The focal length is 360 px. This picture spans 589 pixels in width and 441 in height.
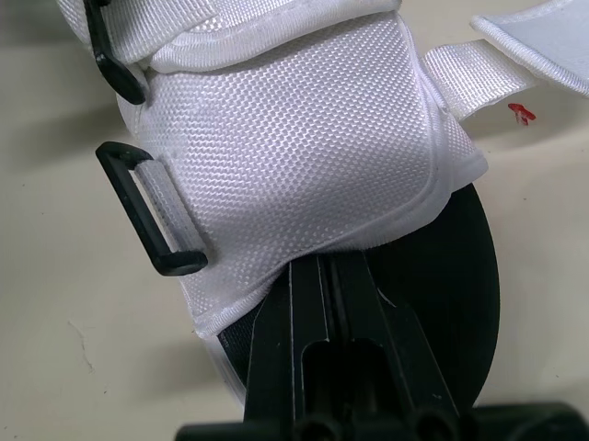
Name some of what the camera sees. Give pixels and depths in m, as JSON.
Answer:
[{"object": "sandal", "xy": [294, 128], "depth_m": 0.081}]

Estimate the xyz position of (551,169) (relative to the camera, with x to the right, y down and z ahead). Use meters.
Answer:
(0.099, -0.021, 0.137)

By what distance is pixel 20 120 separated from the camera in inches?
5.16

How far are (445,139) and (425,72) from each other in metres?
0.020

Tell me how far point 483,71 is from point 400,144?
0.046 meters

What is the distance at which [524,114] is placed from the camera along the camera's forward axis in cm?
14.7

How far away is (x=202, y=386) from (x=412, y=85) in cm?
9.5

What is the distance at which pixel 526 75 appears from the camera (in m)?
0.104

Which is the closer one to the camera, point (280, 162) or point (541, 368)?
point (280, 162)

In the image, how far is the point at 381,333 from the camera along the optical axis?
0.061m

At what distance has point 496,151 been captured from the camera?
0.140m

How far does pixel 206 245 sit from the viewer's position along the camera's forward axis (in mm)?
84

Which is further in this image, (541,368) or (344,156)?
(541,368)

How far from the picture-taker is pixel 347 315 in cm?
6.4

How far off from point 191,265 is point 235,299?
0.045 ft

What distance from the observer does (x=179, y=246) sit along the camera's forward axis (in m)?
0.079

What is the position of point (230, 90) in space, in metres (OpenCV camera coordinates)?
(-0.016, -0.032, 0.084)

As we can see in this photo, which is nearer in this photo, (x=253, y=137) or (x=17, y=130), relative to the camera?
(x=253, y=137)
